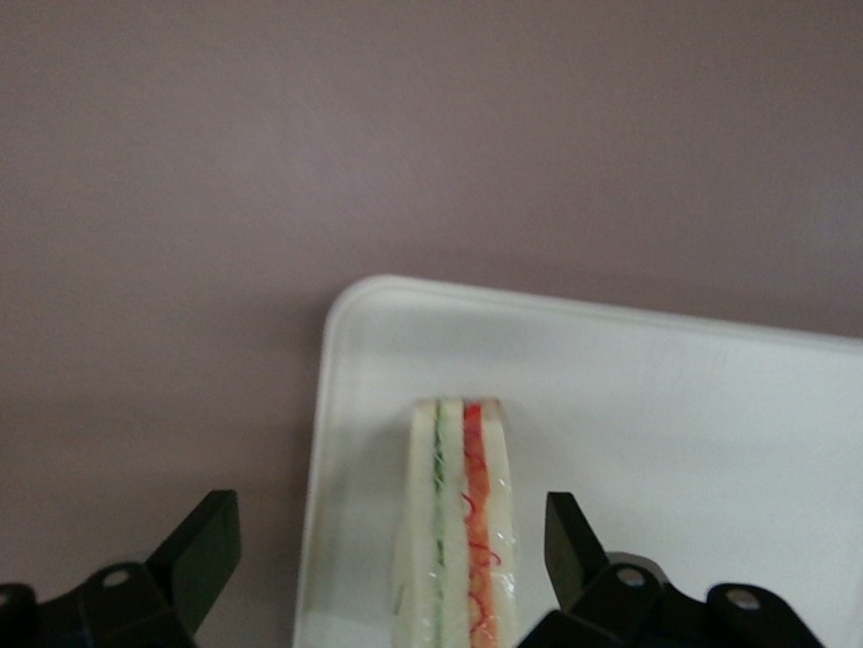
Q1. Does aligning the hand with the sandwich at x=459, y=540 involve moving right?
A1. Yes

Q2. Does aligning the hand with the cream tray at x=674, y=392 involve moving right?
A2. Yes

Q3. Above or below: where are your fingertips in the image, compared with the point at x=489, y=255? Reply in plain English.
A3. In the image, the fingertips are below the point at x=489, y=255.

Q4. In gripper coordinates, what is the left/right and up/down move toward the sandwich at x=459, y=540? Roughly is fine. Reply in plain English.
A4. Aligning the claw with the sandwich at x=459, y=540 in the end effector's frame takes 2 centimetres to the right and 6 centimetres down.

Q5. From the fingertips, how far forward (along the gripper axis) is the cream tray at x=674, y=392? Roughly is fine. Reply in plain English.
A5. For the fingertips to be even with the cream tray at x=674, y=392, the arm must advance 14 centimetres.

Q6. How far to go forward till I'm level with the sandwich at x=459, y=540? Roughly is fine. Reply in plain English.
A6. Measured along the approach axis, the fingertips are short of the sandwich at x=459, y=540 by 7 centimetres.

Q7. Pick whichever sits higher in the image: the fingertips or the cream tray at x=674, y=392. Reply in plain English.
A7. The cream tray at x=674, y=392 is higher in the image.

